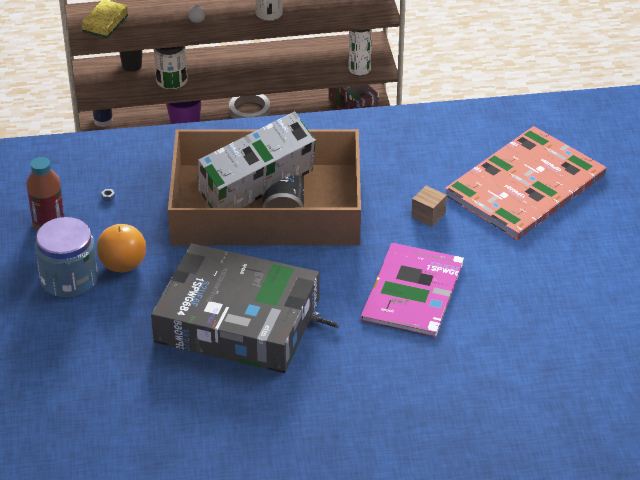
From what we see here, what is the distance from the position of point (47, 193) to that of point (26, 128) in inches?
71.19

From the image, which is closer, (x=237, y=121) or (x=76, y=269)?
(x=76, y=269)

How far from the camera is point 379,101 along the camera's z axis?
424.4 centimetres

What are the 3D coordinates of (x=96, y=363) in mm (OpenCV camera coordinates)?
(-329, 182, 2515)

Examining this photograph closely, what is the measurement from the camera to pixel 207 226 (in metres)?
2.677

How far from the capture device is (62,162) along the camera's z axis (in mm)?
2857

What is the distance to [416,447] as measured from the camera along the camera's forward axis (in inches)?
94.29

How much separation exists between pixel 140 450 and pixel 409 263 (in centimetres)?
53.8

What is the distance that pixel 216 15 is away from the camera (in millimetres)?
3966

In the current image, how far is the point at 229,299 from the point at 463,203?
463 millimetres

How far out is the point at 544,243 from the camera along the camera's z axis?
2.707 meters

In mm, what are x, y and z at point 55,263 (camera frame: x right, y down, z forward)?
(-397, 35, 2565)

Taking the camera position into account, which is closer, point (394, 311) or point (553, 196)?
point (394, 311)

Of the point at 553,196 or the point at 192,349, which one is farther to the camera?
the point at 553,196

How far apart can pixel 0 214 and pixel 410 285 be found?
67.9 centimetres

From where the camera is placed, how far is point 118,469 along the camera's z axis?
2.366 meters

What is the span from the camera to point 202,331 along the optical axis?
2.495 meters
